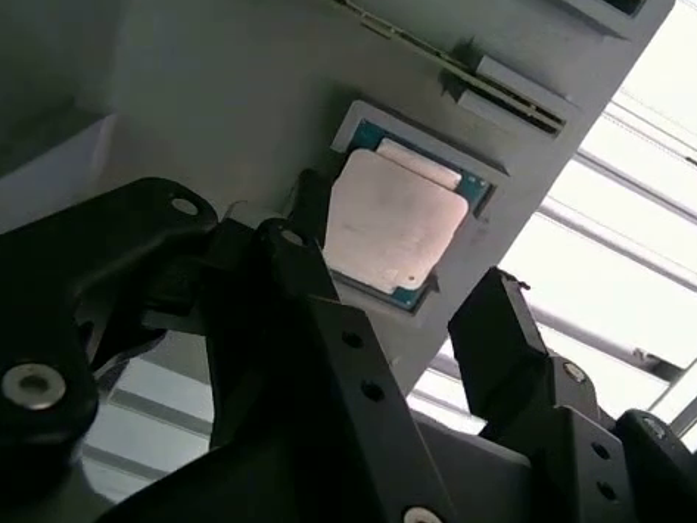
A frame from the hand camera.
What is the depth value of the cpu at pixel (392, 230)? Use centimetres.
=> 19.4 centimetres.
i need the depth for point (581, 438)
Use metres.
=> 0.090 metres.
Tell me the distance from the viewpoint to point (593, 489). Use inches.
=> 3.1 inches.
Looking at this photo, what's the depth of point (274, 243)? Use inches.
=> 4.3 inches.
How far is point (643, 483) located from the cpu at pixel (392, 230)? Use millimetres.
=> 113 millimetres.
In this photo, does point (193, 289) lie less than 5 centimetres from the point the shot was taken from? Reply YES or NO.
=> NO.
